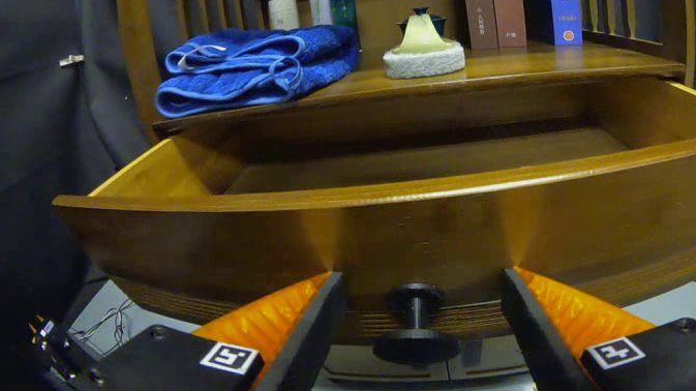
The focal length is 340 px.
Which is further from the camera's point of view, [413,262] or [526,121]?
[526,121]

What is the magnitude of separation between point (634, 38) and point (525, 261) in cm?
33.2

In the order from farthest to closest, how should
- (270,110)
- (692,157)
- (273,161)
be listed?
(273,161) → (270,110) → (692,157)

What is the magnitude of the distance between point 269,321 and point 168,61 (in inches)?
12.28

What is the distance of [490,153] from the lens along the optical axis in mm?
348

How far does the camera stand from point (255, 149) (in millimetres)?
486

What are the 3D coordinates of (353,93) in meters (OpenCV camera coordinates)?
(0.002, -0.088, 0.248)

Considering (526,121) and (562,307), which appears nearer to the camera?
(562,307)

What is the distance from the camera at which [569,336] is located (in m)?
0.079

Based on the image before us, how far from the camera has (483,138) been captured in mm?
383

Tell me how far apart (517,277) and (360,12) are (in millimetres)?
552

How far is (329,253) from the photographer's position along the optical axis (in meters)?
0.146

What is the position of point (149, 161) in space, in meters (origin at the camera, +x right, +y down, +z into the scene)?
(-0.192, -0.026, 0.283)

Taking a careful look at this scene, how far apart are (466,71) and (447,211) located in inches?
7.34

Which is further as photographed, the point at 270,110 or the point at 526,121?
the point at 526,121

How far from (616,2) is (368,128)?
0.388 meters

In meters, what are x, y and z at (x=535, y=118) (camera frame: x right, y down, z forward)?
(0.246, -0.113, 0.388)

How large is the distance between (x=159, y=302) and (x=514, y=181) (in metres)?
0.242

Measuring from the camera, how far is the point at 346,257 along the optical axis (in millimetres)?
145

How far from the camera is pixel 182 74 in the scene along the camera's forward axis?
291 mm

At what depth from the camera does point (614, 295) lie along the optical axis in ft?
0.439

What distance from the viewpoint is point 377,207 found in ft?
0.422

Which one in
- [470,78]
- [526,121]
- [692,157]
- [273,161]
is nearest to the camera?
[692,157]
